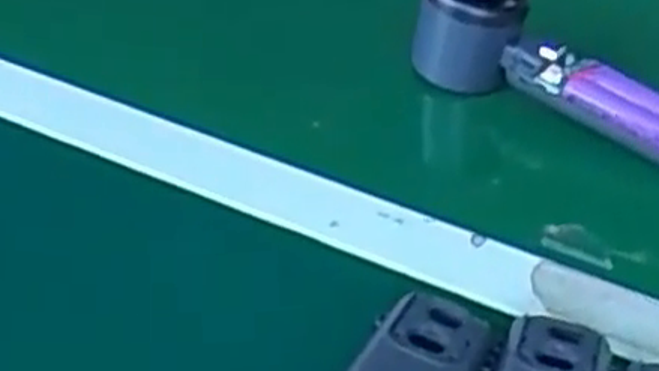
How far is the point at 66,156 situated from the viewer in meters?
0.507

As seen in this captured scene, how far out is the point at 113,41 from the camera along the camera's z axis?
0.840m

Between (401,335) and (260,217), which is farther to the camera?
(260,217)

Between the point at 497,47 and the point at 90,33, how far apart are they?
0.424 meters

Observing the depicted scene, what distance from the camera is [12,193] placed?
54.2 centimetres

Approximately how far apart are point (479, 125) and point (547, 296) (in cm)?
14.8

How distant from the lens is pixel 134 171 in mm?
488

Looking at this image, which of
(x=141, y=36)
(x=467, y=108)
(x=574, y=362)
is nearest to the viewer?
(x=574, y=362)

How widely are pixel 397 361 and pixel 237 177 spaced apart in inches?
5.75

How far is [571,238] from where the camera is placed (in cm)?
47.0

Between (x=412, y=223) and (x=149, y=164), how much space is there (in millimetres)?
123

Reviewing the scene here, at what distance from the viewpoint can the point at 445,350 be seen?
38.3 centimetres

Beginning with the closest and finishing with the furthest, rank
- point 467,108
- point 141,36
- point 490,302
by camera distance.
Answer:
point 490,302
point 467,108
point 141,36

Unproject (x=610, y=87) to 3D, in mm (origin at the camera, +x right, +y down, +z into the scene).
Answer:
(142, -50, 521)

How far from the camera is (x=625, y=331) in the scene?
1.376ft

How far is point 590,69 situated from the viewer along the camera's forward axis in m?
0.523

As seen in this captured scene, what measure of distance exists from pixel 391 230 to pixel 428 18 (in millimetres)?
140

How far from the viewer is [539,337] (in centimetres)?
39.7

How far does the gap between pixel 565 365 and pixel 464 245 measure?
3.48 inches

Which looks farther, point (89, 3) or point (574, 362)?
point (89, 3)

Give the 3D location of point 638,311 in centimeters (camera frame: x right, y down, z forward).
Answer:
(13.0, 5.3, 42.7)

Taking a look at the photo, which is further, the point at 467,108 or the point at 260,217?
the point at 467,108

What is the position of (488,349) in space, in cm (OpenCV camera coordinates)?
(6.1, 6.3, 39.4)
